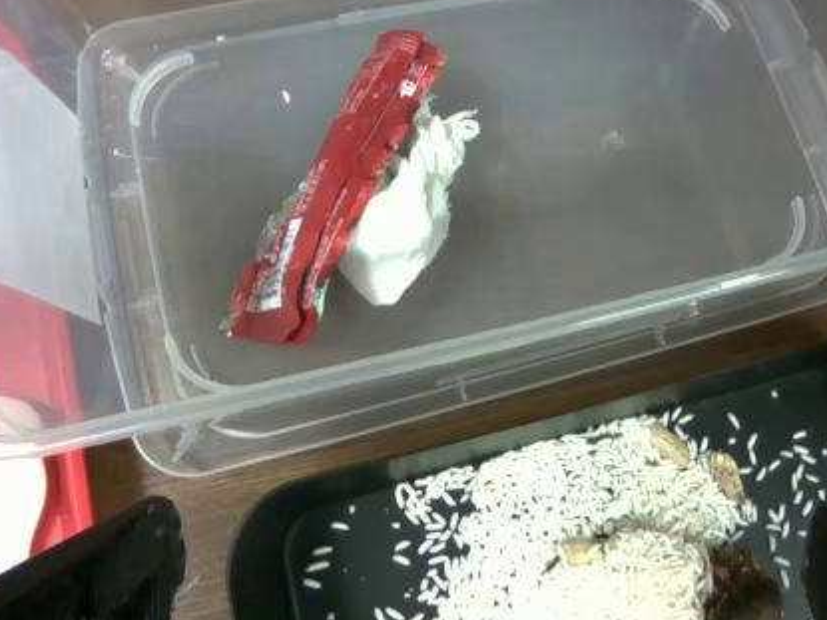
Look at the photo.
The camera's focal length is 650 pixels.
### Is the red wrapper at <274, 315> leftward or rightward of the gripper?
My answer: left.

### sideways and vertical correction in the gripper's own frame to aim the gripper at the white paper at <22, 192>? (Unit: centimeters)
The alignment correction needed for the white paper at <22, 192> in the gripper's own frame is 13.6 cm left and 2.1 cm up.

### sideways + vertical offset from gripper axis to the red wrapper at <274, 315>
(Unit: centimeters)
The gripper should go 7.1 cm left and 2.2 cm down.

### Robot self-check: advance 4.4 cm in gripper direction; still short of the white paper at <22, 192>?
yes

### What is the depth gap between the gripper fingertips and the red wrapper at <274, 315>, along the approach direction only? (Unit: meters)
I'd say 0.114 m.

